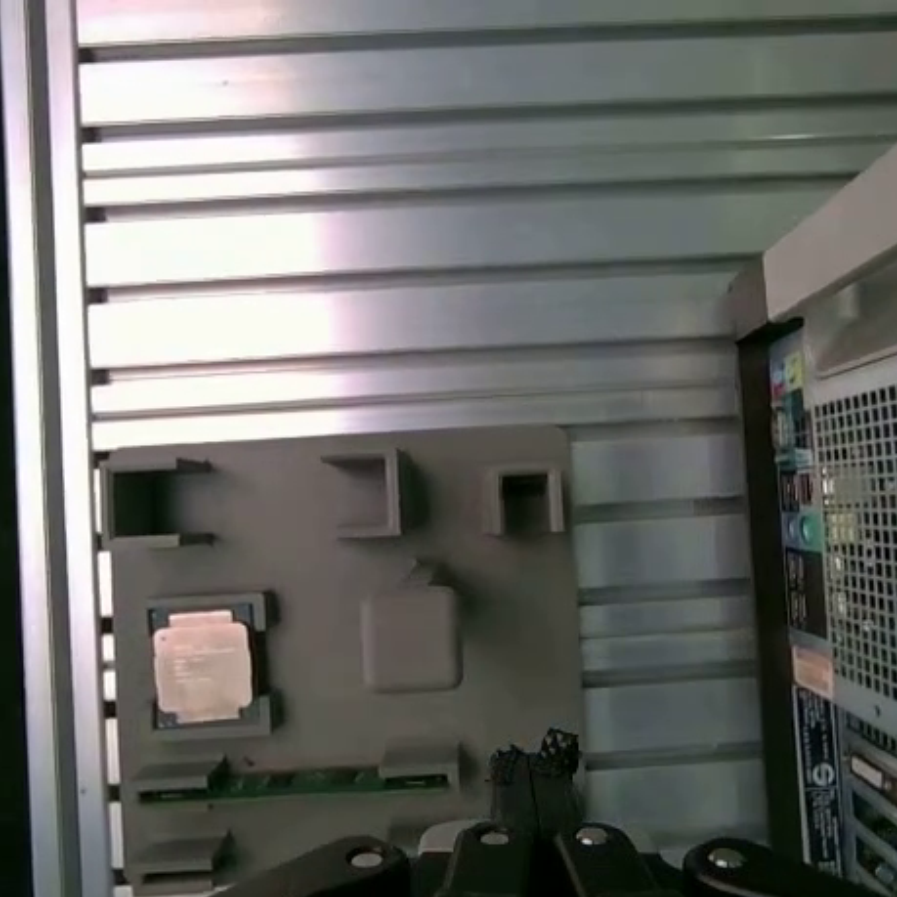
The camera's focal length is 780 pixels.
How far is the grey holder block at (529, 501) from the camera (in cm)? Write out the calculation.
Actual size ≈ 3.4 cm
Endpoints: (483, 501), (563, 501)
Apparent size = 563 − 483 = 80 px
Depth = focal length × actual size / apparent size = 780 × 3.4 / 80 = 33.1 cm
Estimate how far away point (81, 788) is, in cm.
36.6
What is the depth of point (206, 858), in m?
0.338
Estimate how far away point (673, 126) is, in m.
0.382
